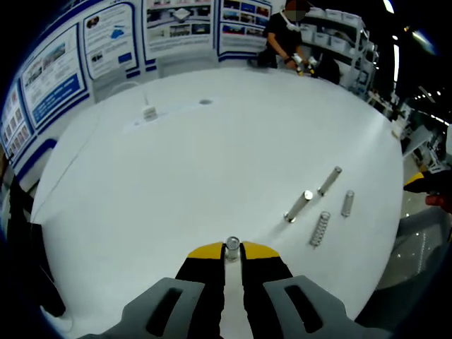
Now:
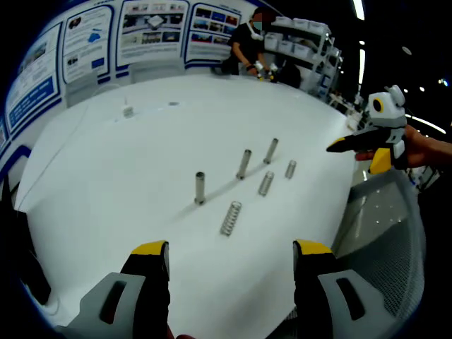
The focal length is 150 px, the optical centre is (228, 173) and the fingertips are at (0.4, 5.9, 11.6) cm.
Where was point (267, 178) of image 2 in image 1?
[322, 219]
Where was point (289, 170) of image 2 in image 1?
[346, 204]
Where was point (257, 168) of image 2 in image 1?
[310, 203]
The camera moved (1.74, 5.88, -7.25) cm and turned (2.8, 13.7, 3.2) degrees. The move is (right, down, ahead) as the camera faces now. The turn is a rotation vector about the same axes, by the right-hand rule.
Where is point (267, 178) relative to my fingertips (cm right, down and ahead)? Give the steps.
In image 1: (322, 219)
Lens distortion: too large to triangulate
Estimated depth ≈ 26.3 cm
Right of the camera ≈ 7.0 cm
Down from the camera ≈ 0.9 cm
Offset = (right, down, depth) - fingertips = (7.0, 0.9, 26.3) - (0.4, 5.9, 11.6) = (6.6, -5.0, 14.7) cm
Would the fingertips close on that exact spot? no
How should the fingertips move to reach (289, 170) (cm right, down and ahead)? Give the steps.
In image 1: (346, 204)
Lens distortion: too large to triangulate
Estimated depth ≈ 29.3 cm
Right of the camera ≈ 12.5 cm
Down from the camera ≈ -0.5 cm
Offset = (right, down, depth) - fingertips = (12.5, -0.5, 29.3) - (0.4, 5.9, 11.6) = (12.1, -6.4, 17.7) cm
Would the fingertips close on that exact spot? no
